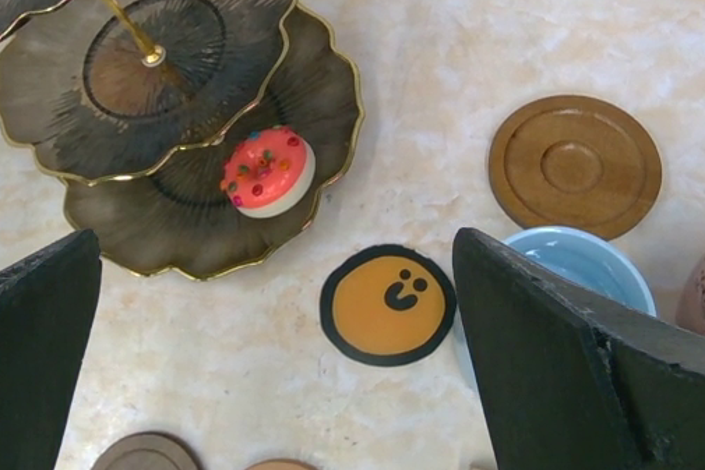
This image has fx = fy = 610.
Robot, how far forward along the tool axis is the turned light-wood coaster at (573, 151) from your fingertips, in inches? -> 7.6
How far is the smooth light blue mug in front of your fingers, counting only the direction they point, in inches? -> 3.6
